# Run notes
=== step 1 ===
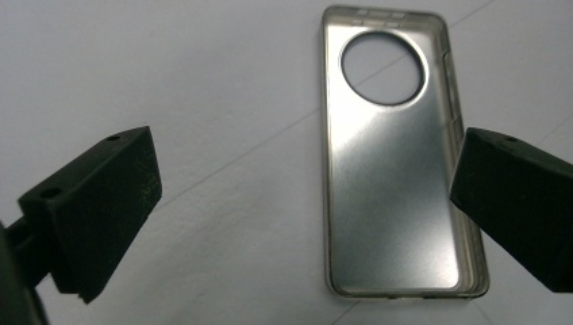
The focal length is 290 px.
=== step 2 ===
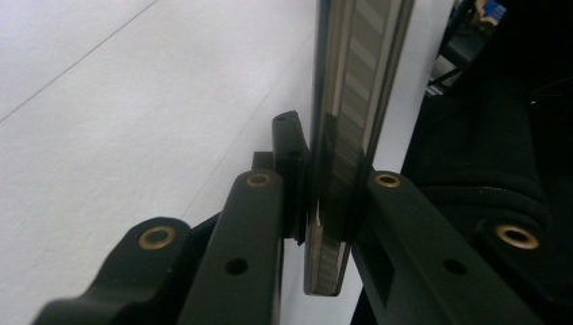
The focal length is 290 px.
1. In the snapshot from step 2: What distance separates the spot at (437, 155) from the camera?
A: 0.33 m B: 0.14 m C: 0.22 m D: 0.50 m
C
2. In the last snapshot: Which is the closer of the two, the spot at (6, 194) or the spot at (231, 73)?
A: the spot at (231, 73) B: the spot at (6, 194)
B
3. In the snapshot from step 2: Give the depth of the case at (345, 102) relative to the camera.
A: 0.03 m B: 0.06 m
B
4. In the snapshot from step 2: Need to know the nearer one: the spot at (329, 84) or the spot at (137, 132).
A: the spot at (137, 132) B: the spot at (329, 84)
B
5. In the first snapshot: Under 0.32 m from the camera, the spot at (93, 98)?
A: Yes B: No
A
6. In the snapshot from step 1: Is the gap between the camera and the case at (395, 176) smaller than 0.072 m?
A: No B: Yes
A
